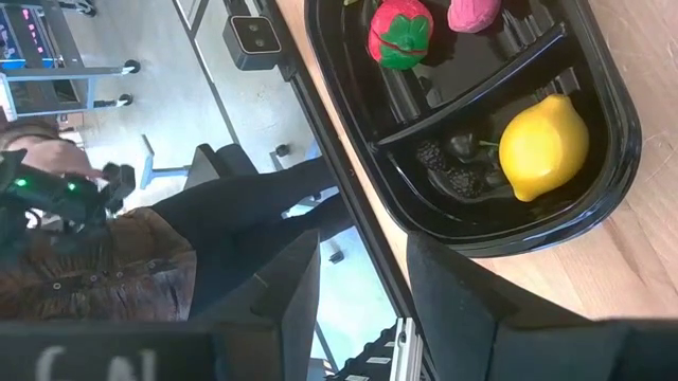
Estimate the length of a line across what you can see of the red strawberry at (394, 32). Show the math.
True size ≈ 4.0 cm
Edges: (370, 28), (429, 38)
Size in the image = √((429 - 370)² + (38 - 28)²) = 60 px
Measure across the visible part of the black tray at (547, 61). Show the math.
True size ≈ 17.1 cm
Edges: (346, 128), (639, 128)
Size in the image = 639 - 346 = 293 px
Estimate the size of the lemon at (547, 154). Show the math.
True size ≈ 4.4 cm
Edges: (525, 110), (562, 184)
Size in the image = √((562 - 525)² + (184 - 110)²) = 83 px
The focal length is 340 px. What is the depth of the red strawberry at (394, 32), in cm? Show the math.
Depth = focal length × true size / size in the image = 340 × 4.0 / 60 = 22.7 cm
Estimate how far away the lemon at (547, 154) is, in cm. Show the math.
Depth = focal length × true size / size in the image = 340 × 4.4 / 83 = 18.0 cm
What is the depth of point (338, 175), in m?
0.357
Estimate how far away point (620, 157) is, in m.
0.153
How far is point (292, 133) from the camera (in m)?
1.752
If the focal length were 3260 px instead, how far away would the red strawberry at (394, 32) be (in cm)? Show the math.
Depth = focal length × true size / size in the image = 3260 × 4.0 / 60 = 217.3 cm
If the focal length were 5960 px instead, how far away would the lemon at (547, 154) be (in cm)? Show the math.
Depth = focal length × true size / size in the image = 5960 × 4.4 / 83 = 316.0 cm
